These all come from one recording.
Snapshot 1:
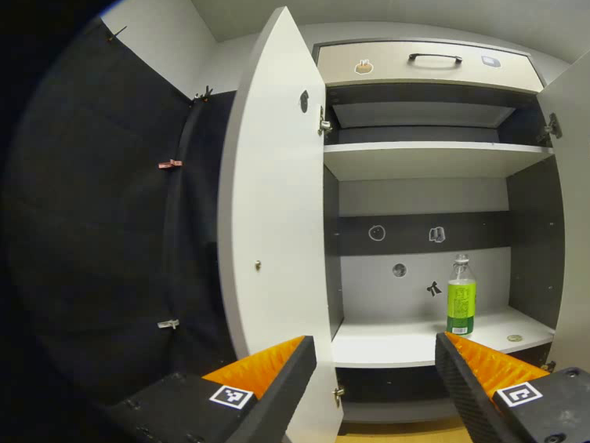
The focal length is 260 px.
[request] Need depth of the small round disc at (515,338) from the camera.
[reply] About 31.4 cm
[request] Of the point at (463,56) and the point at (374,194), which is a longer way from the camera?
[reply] The point at (374,194)
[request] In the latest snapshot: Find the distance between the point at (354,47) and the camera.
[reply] About 42.8 cm
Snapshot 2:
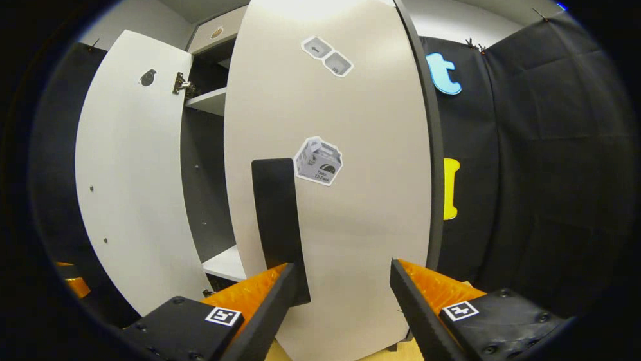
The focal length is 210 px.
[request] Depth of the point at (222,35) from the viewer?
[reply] About 33.3 cm
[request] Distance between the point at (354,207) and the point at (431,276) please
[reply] About 17.9 cm
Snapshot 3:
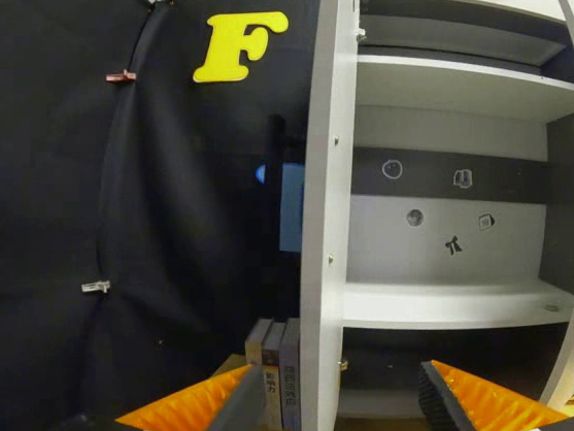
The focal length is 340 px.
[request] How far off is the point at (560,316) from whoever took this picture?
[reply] About 37.8 cm
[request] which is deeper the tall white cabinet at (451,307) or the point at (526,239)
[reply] The point at (526,239)
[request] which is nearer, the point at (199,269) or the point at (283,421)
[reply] The point at (283,421)
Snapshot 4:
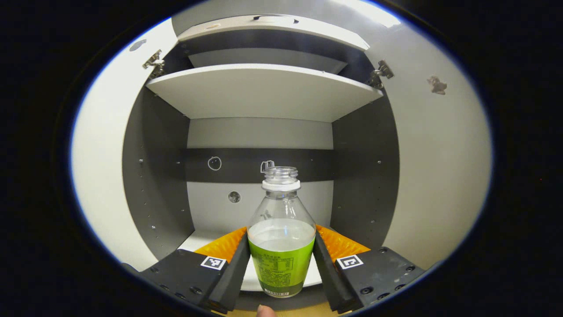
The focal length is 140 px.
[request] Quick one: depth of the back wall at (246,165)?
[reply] About 41.4 cm
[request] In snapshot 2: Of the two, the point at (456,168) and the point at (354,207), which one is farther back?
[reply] The point at (456,168)
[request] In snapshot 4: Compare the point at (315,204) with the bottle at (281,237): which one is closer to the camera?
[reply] The bottle at (281,237)
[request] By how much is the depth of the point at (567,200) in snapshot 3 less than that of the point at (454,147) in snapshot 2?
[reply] 28.2 cm
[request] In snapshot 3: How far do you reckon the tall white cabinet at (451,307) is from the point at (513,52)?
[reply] About 67.0 cm
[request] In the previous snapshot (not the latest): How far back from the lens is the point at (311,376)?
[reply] About 21.9 cm
